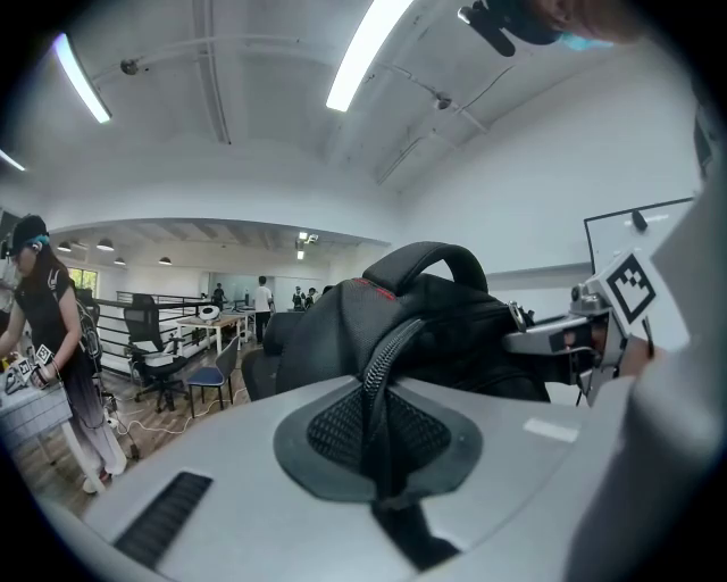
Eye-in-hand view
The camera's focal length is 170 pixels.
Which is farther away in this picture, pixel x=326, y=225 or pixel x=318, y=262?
Pixel x=318, y=262
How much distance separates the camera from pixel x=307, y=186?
2.16 m
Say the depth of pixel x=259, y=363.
0.58 m
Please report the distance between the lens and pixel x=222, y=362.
1.16 m
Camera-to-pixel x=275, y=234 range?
4.65 m
